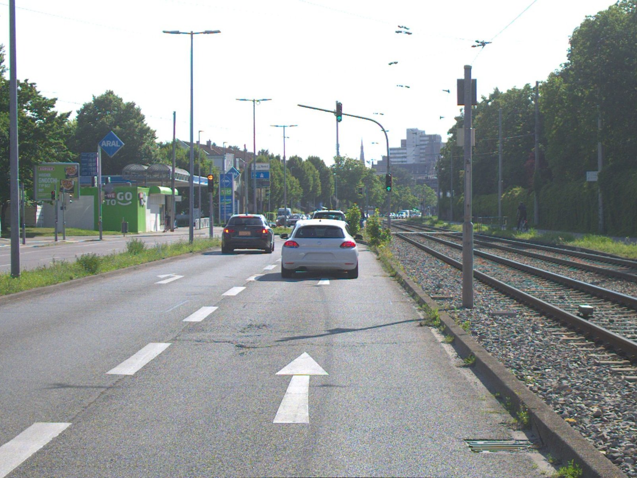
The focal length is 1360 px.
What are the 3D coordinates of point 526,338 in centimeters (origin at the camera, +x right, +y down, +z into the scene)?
(240, 114, 1573)

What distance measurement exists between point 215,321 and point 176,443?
9677 millimetres

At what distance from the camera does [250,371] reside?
13142 millimetres

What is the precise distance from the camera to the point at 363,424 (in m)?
9.90

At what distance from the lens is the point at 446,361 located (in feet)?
46.0

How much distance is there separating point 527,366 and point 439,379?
1.08 m

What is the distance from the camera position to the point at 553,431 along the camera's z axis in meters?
9.18

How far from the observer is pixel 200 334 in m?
16.9

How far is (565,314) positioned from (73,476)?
12.0 metres

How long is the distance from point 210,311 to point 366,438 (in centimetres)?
1102

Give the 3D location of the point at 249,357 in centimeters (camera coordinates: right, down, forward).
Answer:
(-73, 124, 1444)

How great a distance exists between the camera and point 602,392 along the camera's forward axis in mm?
11128

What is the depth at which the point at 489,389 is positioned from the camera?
470 inches

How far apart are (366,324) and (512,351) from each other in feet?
13.5

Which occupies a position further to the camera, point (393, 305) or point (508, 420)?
point (393, 305)

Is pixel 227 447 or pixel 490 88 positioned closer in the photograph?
pixel 227 447

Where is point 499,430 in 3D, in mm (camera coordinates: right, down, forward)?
(1303, 1362, 9795)

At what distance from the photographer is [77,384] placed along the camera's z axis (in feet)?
39.4

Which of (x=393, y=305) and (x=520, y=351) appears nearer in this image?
(x=520, y=351)

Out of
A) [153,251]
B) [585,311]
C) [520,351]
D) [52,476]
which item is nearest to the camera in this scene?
[52,476]

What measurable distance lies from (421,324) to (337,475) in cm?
1025

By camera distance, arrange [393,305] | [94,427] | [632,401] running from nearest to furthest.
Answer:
[94,427] < [632,401] < [393,305]

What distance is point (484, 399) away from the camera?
11.2 metres
